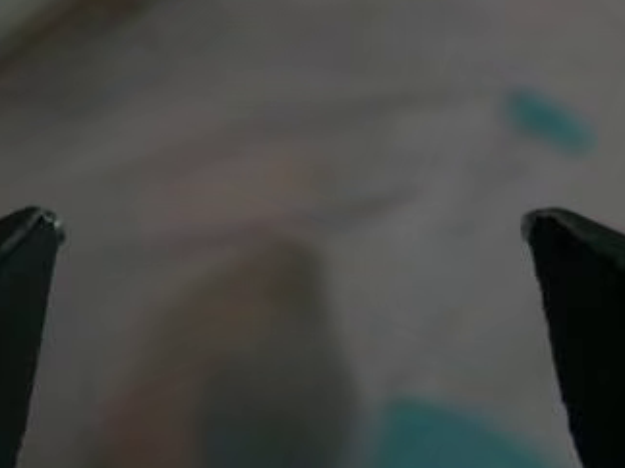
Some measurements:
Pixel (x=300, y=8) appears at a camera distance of 21.2 centimeters.
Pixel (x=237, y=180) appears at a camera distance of 16.2 centimeters.
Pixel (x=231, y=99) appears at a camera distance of 17.9 centimeters.
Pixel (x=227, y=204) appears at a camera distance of 15.7 centimeters.
